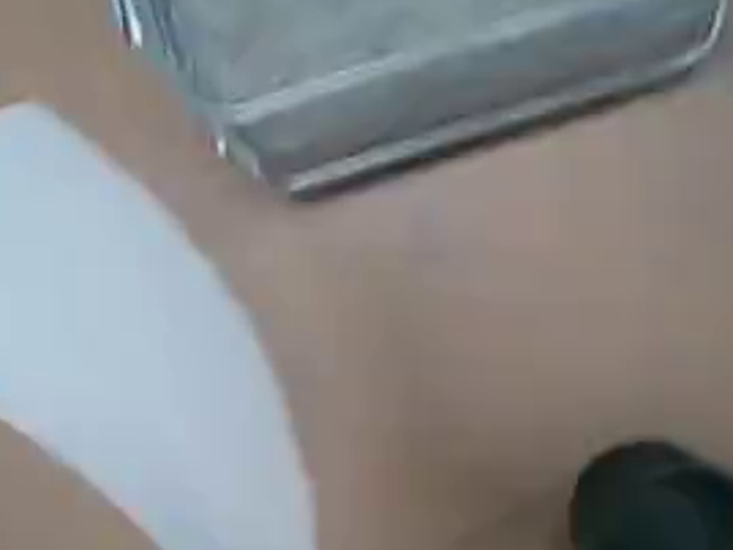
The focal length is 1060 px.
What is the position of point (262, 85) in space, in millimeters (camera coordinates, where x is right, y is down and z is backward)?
(-46, -82, -458)

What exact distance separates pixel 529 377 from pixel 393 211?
0.120 metres

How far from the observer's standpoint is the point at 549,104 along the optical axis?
0.558 metres

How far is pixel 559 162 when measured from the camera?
0.595 meters

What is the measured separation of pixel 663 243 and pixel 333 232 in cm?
18.1

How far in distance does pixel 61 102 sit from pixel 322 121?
210mm

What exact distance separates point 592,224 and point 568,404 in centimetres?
10.0

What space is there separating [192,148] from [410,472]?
225 millimetres

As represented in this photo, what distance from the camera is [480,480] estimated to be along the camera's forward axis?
59.8 centimetres

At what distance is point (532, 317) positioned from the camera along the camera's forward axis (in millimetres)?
596

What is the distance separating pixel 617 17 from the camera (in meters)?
0.465

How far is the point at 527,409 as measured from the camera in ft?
1.957

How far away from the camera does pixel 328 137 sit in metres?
0.513

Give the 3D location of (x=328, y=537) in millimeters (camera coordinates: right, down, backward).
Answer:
(-23, 152, -605)

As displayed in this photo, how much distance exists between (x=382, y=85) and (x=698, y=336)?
246mm

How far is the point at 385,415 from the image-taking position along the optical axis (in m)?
0.602

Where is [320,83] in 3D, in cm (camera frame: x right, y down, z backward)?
(-2.0, -8.0, -44.1)

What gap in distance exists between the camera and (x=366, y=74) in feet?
1.446
